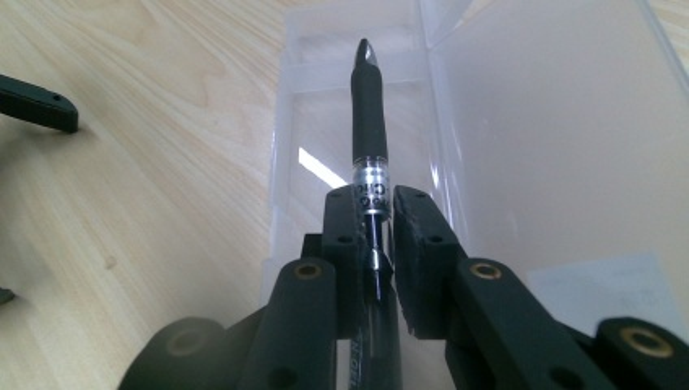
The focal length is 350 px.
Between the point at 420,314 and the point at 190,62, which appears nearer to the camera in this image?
the point at 420,314

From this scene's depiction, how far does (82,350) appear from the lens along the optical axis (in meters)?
0.151

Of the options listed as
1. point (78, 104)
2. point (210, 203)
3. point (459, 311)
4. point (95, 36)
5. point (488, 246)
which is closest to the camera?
point (459, 311)

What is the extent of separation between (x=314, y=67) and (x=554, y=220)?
14.2 centimetres

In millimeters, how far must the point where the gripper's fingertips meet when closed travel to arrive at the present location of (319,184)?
59

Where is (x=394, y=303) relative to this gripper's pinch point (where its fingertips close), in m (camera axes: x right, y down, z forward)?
(0.004, 0.020, -0.024)

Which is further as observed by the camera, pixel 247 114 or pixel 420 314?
pixel 247 114

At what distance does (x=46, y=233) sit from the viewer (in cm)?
17.8

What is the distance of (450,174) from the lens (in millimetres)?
160

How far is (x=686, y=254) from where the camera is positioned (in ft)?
0.320

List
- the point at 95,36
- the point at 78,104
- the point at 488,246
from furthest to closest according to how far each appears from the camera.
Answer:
the point at 95,36 → the point at 78,104 → the point at 488,246

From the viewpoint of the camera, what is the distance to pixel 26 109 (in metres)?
0.185

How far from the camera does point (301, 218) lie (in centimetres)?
16.1

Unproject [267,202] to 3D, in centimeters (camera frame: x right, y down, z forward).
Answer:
(-3.6, 0.4, 16.7)

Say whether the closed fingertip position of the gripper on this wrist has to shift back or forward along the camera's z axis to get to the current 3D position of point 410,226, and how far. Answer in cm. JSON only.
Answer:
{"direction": "back", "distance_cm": 2.9}

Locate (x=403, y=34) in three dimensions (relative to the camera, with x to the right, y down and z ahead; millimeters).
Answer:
(34, -90, 198)

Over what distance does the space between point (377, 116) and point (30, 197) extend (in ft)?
0.649

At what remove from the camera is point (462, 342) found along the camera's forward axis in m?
0.070

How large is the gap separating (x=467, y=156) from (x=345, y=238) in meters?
0.104

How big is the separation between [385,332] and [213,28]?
21.9 cm

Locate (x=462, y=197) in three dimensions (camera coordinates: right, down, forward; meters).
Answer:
(0.052, 0.001, 0.154)

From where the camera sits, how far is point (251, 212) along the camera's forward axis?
166 mm

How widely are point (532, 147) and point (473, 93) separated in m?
0.039

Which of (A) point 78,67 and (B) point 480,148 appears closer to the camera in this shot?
(B) point 480,148

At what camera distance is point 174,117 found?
7.78 inches

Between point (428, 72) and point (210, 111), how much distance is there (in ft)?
0.394

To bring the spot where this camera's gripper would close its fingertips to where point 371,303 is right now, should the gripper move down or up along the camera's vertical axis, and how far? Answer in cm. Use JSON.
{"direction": "down", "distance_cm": 2.0}
